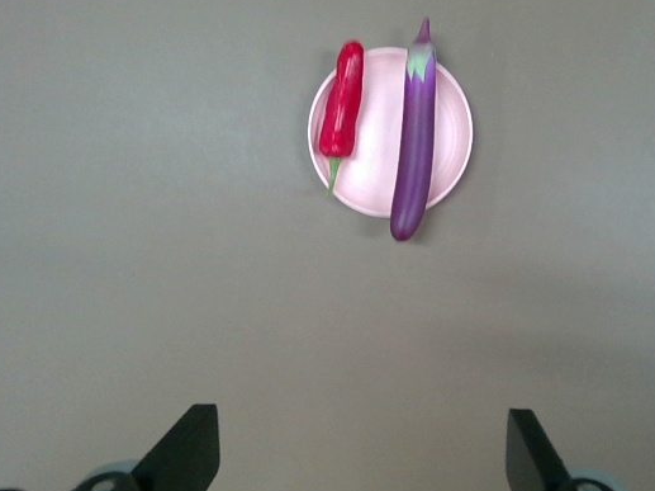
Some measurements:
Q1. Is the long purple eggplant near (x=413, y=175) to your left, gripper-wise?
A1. Nope

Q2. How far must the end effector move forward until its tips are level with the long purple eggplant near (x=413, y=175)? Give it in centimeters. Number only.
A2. 40.3

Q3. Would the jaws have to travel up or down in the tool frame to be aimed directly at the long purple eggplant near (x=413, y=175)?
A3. up

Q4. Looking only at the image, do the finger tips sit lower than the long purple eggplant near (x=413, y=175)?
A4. Yep

